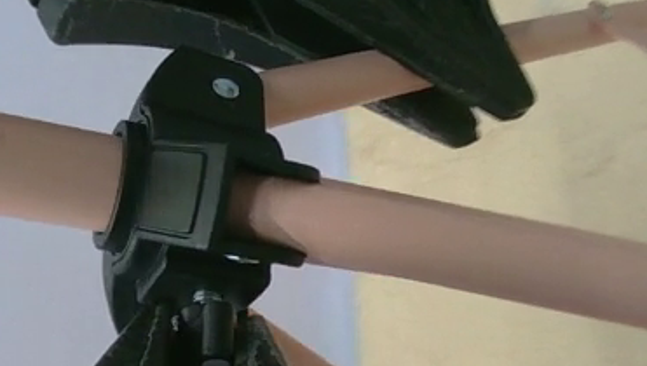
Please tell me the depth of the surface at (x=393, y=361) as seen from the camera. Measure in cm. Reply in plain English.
Looks like 56.7 cm.
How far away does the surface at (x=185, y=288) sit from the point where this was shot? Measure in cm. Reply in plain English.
13.1 cm from the camera.
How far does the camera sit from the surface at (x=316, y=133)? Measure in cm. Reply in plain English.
Estimated at 72.3 cm.
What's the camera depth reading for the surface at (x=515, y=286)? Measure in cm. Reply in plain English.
Looks like 12.9 cm.
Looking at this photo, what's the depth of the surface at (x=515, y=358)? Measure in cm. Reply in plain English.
About 45.8 cm.
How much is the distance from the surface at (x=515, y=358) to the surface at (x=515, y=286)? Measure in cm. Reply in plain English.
It's about 35.0 cm.
